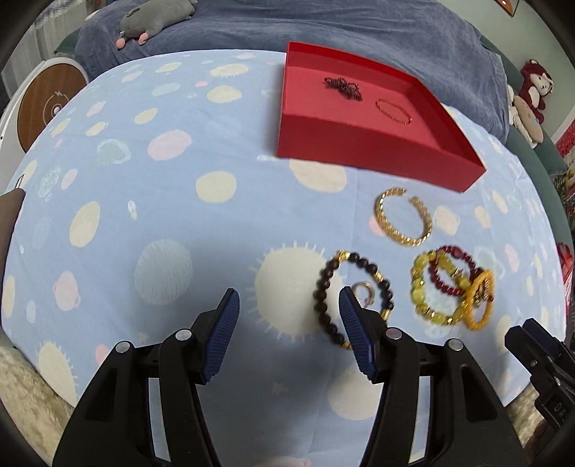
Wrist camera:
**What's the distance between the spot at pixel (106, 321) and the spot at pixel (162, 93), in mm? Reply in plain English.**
roughly 294 mm

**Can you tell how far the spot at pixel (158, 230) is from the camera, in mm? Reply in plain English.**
Close to 147 mm.

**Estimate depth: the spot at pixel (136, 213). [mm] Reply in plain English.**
Somewhere near 149 mm.

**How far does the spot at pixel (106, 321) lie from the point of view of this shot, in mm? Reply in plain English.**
Depth: 109 mm.

